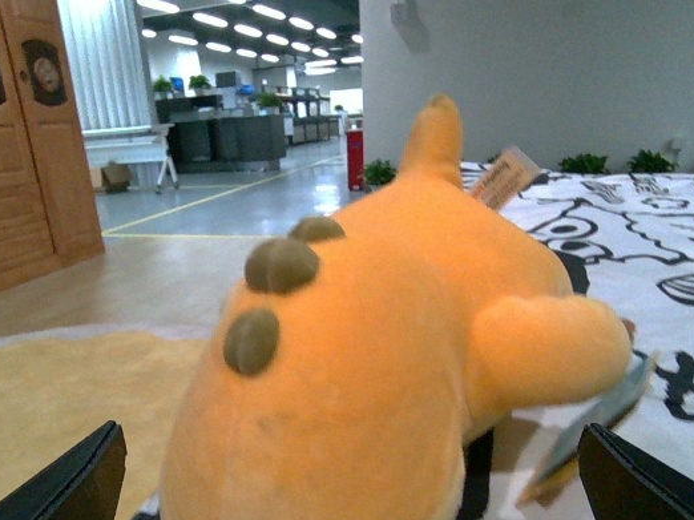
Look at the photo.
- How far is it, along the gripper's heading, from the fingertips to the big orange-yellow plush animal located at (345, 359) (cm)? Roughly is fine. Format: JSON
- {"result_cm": 5}
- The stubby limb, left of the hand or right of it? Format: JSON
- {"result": "right"}
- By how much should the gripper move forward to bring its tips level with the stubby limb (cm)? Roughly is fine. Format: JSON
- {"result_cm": 8}
